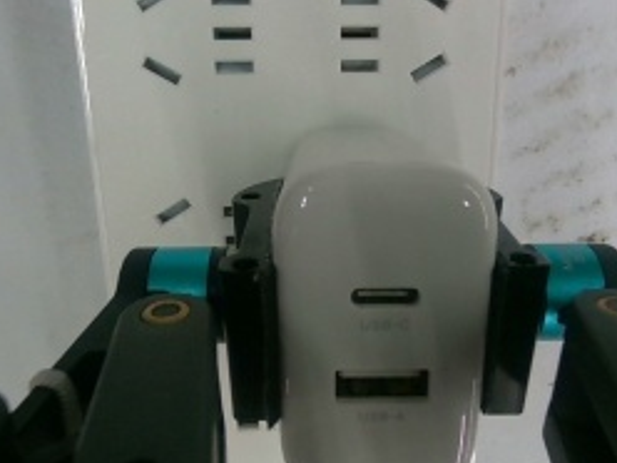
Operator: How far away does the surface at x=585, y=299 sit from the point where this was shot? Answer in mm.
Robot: 74 mm
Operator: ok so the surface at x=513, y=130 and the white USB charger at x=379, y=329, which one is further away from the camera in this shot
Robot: the surface at x=513, y=130
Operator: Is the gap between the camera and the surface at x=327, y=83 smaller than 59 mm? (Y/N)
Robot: N
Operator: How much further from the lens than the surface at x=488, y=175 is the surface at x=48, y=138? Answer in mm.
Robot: 21 mm
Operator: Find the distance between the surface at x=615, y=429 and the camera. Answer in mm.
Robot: 59 mm
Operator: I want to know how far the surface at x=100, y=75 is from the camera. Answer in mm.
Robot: 109 mm
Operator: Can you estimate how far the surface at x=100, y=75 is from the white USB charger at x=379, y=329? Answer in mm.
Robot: 74 mm
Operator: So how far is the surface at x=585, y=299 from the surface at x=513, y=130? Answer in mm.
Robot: 82 mm
